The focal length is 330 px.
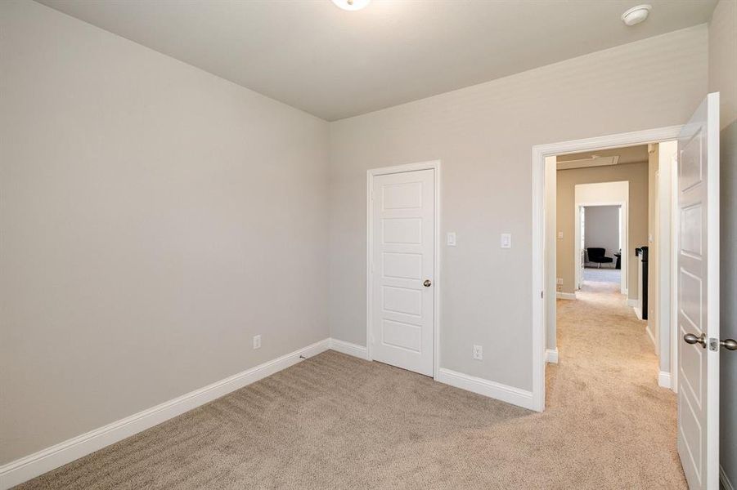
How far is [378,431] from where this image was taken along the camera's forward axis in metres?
2.37

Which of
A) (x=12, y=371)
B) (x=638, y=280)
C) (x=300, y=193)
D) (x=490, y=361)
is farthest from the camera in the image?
(x=638, y=280)

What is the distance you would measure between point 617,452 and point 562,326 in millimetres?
3162

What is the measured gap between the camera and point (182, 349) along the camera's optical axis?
2635 millimetres

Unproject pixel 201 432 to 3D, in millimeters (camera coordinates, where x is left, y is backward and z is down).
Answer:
(1195, -2367, 1344)

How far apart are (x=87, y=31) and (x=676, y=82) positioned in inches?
150

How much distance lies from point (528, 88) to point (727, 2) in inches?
44.0

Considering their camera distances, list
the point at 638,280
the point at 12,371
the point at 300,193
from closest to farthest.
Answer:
the point at 12,371, the point at 300,193, the point at 638,280

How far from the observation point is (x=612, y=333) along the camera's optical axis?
458 cm

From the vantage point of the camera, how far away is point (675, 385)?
113 inches

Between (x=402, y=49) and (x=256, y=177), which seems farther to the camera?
(x=256, y=177)

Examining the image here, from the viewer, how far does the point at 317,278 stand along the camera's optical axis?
387 cm

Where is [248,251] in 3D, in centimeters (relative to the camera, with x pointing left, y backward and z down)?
(113, -311, 7)

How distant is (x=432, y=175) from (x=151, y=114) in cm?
236

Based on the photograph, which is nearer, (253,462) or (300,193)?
(253,462)

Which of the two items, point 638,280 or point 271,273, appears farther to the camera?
point 638,280

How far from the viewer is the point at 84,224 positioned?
83.3 inches

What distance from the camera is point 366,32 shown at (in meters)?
2.17

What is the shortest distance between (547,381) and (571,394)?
0.91ft

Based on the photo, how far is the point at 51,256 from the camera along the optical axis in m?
1.99

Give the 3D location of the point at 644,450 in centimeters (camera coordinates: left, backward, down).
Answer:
(-178, -214, 133)

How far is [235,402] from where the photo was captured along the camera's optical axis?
2783mm

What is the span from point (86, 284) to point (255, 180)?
1535 mm
